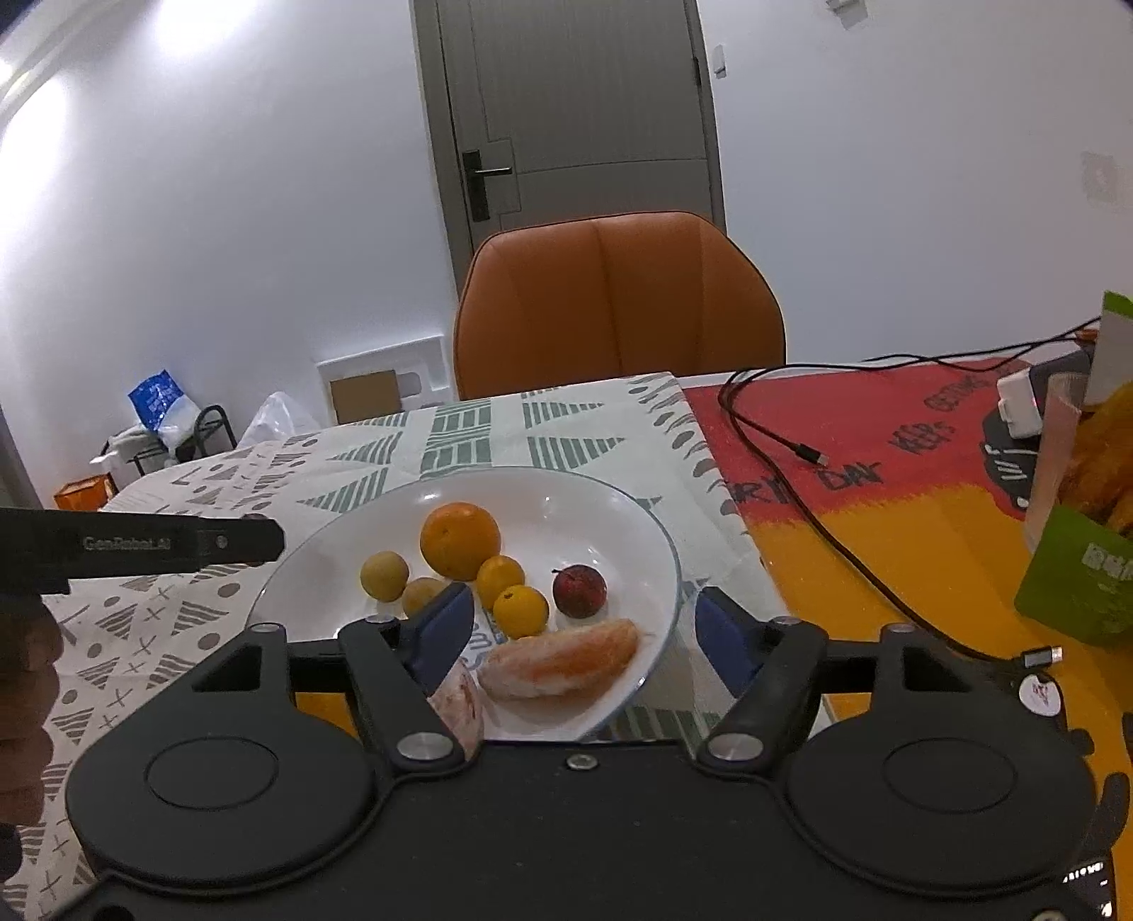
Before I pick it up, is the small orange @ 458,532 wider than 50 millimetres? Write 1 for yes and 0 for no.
0
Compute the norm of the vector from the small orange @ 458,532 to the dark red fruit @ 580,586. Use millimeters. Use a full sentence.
The small orange @ 458,532 and the dark red fruit @ 580,586 are 70 millimetres apart.
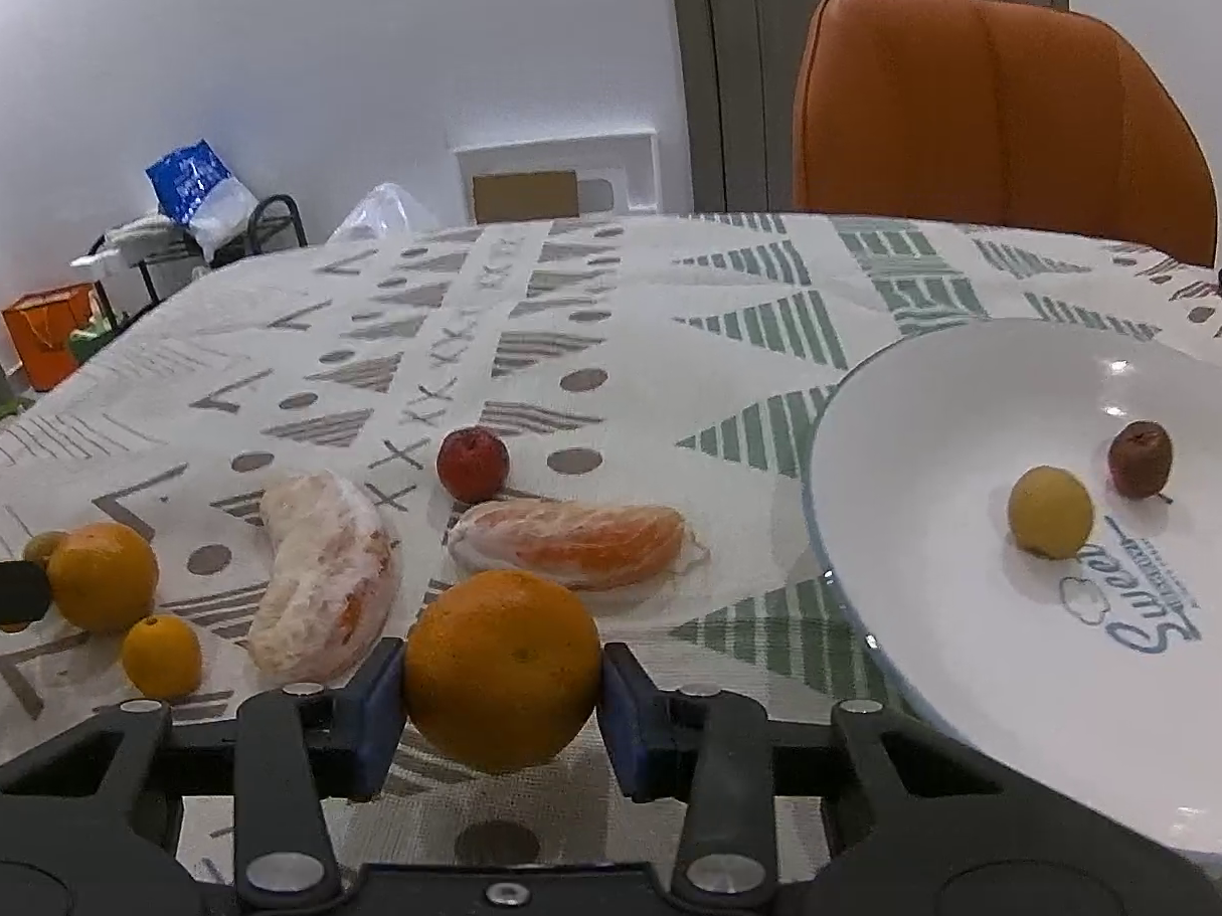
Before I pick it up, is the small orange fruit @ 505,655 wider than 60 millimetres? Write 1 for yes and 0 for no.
0
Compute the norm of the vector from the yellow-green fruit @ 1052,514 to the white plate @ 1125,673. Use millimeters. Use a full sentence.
The yellow-green fruit @ 1052,514 and the white plate @ 1125,673 are 51 millimetres apart.
